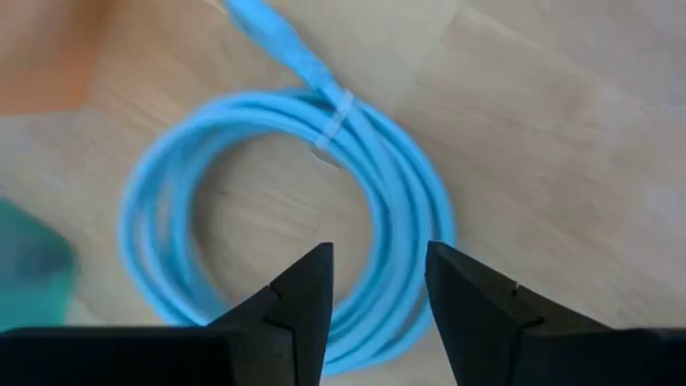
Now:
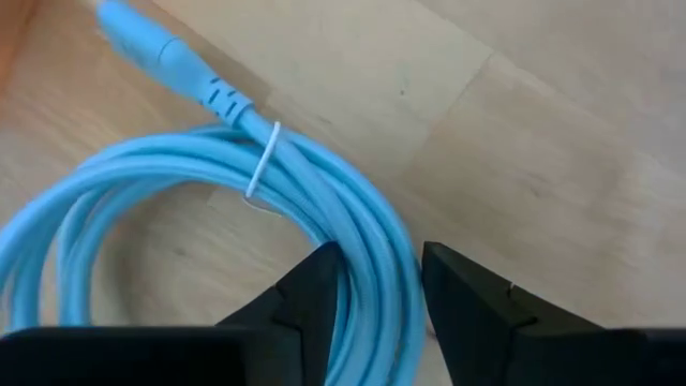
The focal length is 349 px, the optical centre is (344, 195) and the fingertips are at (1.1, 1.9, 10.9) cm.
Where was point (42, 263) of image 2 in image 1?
[156, 207]
